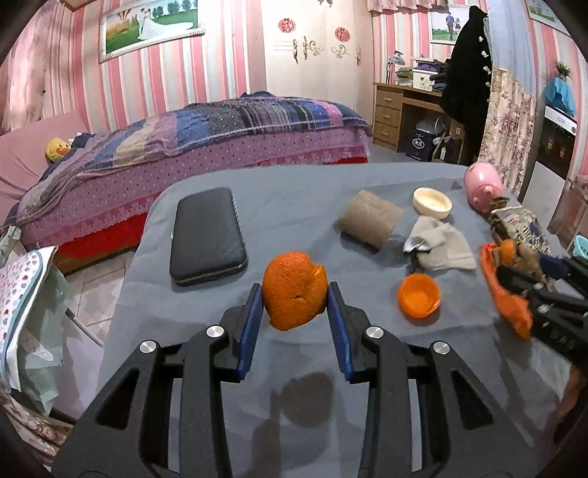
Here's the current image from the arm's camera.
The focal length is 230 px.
(1) How far is the spot at pixel (446, 111) located from the spot at pixel (261, 127)?
A) 151 centimetres B) 69 centimetres C) 332 centimetres
Solution: A)
(2) Could you check if the spot at pixel (199, 212) is closer to the camera than 50 centimetres?
A) No B) Yes
Solution: B)
(3) How much farther away does the spot at pixel (316, 107) sit than the spot at pixel (127, 160)?
A) 34 centimetres B) 63 centimetres
Solution: A)
